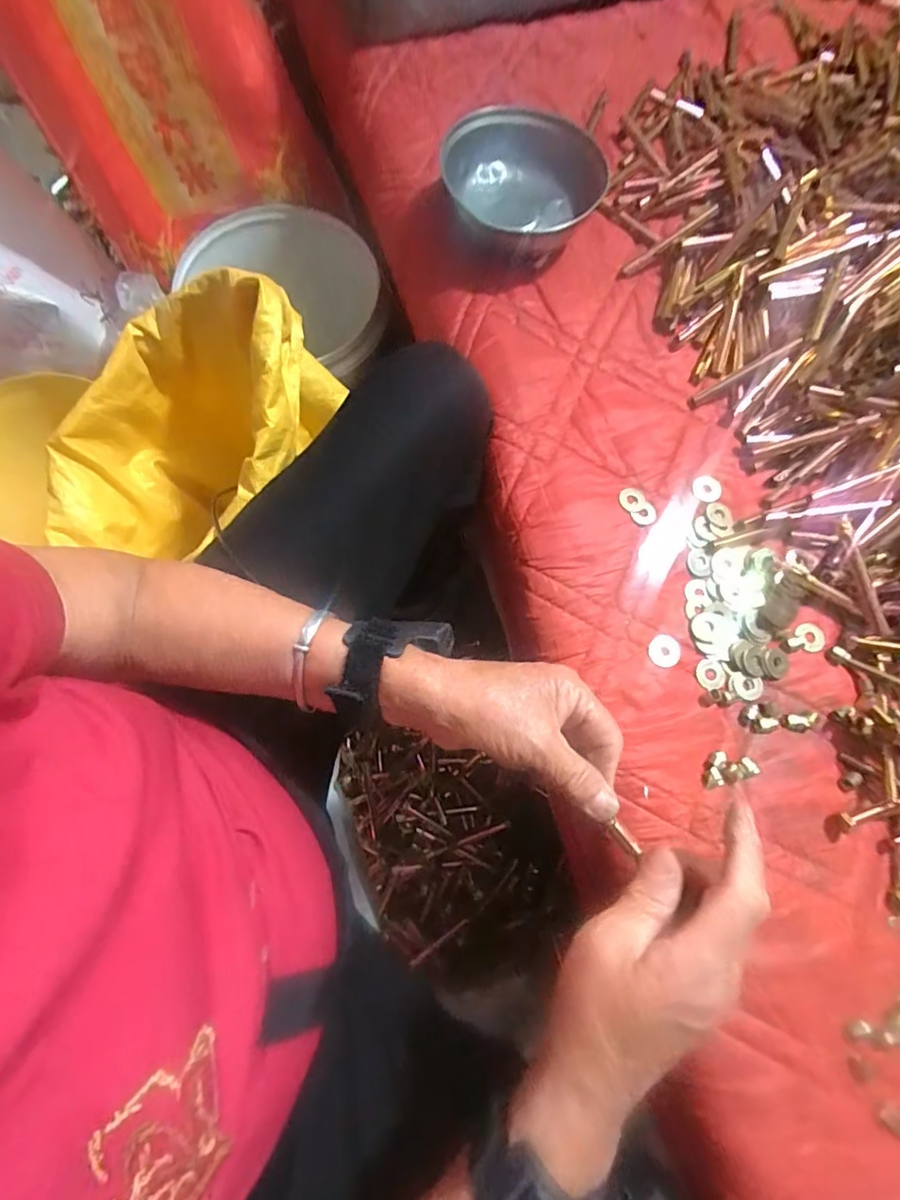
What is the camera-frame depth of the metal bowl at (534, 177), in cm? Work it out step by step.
Edge pixels: (440, 176), (609, 176)
Real size parallel to the image plane ~ 15.0 cm
Size in the image = 609 - 440 = 169 px
Focal length ~ 540 px
Depth = focal length * real size / size in the image = 540 * 15.0 / 169 = 47.9 cm
